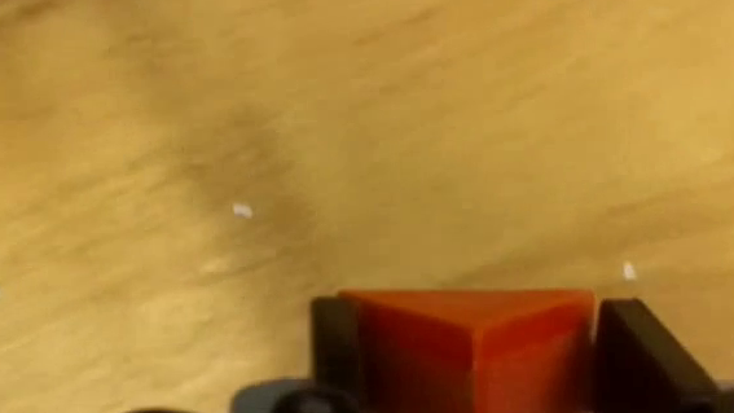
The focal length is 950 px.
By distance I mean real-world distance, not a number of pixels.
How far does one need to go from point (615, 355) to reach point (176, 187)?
172 millimetres

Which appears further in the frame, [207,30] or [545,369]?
[207,30]

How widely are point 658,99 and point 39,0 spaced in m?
0.196

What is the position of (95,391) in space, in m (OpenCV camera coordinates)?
(-0.085, 0.058, 0.288)

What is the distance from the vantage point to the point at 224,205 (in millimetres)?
295

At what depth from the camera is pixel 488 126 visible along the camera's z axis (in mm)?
296

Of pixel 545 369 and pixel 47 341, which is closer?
pixel 545 369

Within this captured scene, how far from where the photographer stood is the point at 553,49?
299 millimetres

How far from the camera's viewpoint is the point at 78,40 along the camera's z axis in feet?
0.992

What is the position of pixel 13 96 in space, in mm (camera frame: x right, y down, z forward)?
(-112, -35, 300)

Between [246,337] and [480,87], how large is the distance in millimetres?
106

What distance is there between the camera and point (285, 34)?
301 millimetres

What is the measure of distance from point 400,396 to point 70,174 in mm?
175

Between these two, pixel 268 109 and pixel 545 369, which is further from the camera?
pixel 268 109

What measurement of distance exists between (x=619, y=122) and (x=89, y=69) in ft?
0.542

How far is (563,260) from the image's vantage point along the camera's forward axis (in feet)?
0.953

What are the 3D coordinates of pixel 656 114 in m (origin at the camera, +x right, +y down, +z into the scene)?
(0.088, -0.027, 0.296)

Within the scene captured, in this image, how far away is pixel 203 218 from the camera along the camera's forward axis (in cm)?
29.4

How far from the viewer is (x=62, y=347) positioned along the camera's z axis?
0.290m

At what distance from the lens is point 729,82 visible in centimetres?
29.7
